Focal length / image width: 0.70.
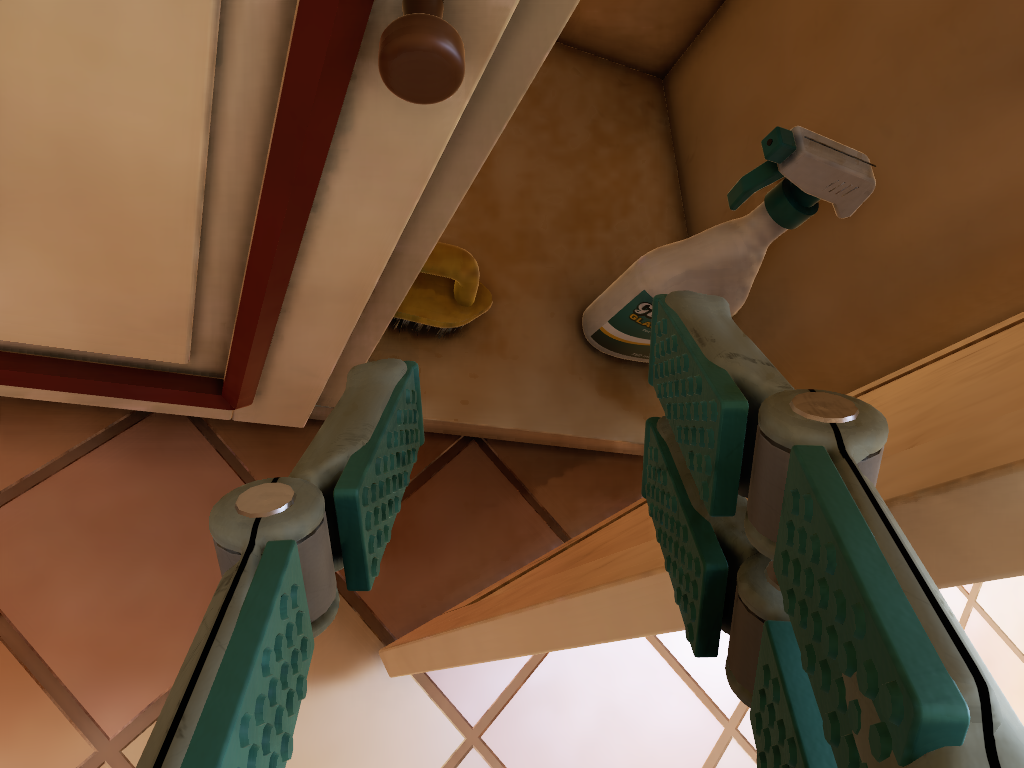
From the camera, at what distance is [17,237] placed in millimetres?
306

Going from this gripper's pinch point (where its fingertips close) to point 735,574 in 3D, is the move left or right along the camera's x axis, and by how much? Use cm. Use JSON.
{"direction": "right", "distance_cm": 3.0}

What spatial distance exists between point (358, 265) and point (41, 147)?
126 mm

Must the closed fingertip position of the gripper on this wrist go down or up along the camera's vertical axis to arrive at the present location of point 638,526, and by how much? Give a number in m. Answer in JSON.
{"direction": "down", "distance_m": 0.069}

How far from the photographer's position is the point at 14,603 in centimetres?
44.3

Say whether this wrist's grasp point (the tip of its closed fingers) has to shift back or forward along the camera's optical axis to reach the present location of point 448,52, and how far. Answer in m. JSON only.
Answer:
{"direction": "forward", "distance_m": 0.063}

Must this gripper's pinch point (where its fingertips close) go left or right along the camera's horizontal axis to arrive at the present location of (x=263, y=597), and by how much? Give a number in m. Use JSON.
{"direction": "left", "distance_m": 0.032}

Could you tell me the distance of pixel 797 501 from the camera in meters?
0.08

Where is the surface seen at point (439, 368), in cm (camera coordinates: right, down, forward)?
(-6.0, -1.3, 59.5)

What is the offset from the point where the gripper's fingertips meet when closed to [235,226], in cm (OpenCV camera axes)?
(-12.5, -7.9, 18.5)

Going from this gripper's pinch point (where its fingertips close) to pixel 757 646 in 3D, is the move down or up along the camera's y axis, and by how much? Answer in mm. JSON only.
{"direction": "down", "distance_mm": 25}

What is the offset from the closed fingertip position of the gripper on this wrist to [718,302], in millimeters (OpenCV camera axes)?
(33, -25, -2)

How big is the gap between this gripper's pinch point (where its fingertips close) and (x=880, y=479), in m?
0.09

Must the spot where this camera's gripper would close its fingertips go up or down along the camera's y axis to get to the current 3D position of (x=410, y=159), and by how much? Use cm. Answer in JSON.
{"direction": "up", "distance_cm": 9.4}

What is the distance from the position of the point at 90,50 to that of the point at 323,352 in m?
0.21

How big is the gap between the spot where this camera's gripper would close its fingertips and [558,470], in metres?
0.52

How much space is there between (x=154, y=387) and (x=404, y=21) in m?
0.32

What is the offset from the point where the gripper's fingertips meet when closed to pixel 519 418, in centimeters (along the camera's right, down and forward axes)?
(0.2, 1.9, 47.8)

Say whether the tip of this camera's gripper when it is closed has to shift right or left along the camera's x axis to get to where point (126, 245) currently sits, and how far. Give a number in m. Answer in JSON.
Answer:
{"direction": "left", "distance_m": 0.172}

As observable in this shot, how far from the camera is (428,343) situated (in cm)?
60.0
